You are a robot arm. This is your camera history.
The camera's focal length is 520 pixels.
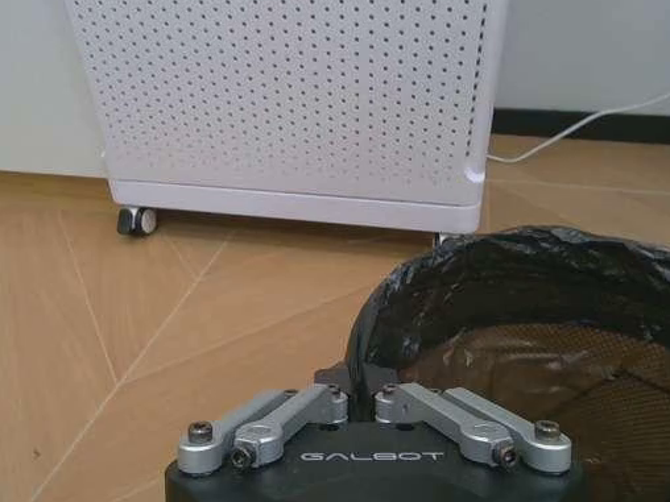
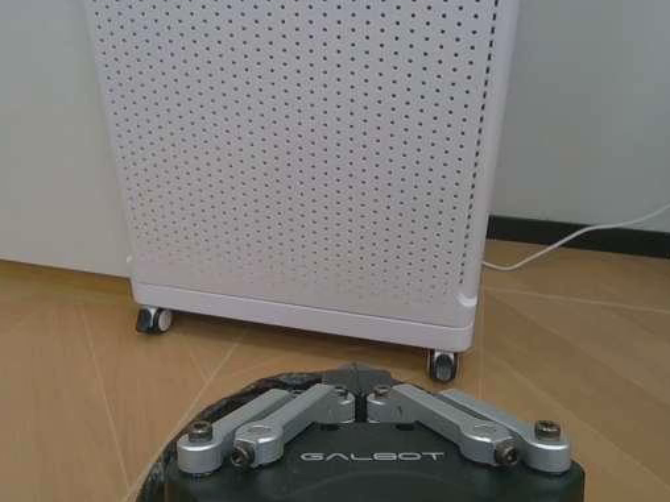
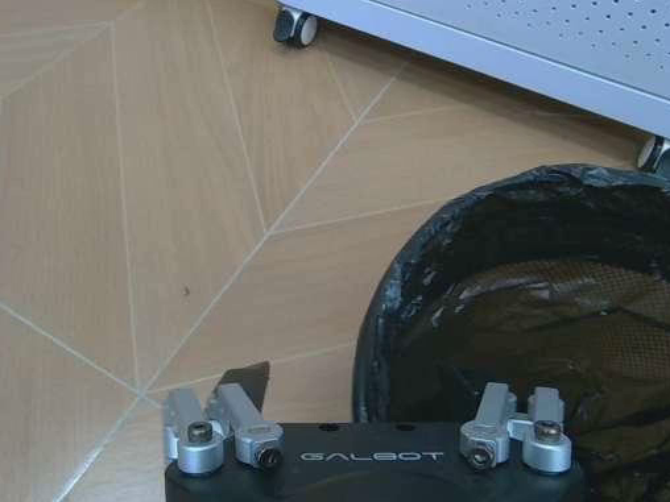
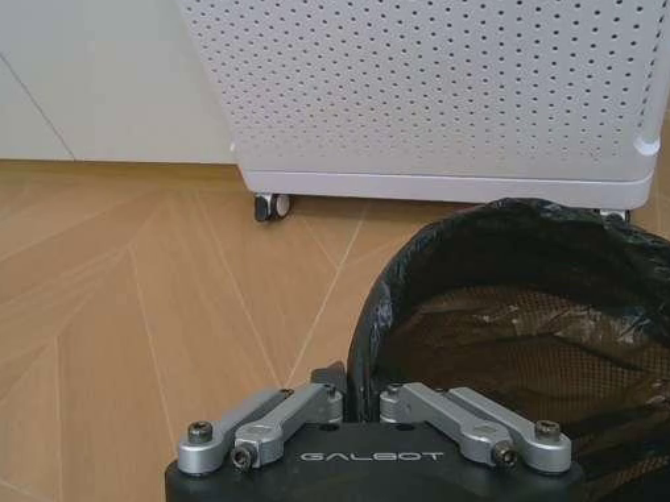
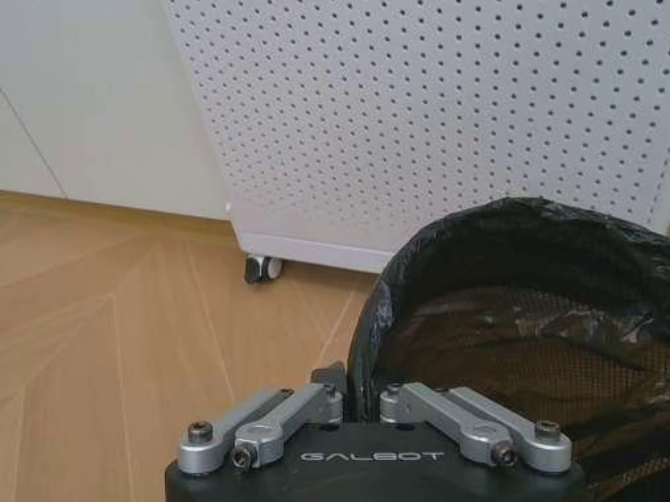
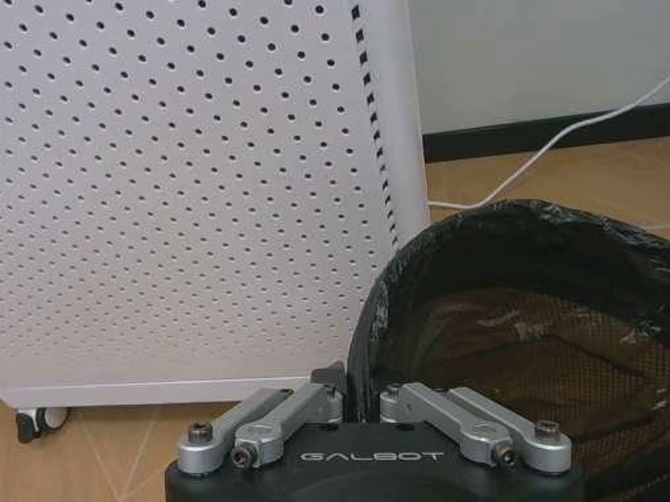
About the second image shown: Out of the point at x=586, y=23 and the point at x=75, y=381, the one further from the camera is the point at x=586, y=23.
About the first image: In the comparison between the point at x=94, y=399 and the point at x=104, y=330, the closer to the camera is the point at x=94, y=399.
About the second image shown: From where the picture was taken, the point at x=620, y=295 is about 39.8 inches away.
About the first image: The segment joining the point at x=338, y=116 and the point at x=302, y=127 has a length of 2.0 inches.
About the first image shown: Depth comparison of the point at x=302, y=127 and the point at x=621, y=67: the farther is the point at x=621, y=67.
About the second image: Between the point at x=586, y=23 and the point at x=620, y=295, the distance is 20.8 inches.
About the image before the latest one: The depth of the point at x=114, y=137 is 32.4 inches.
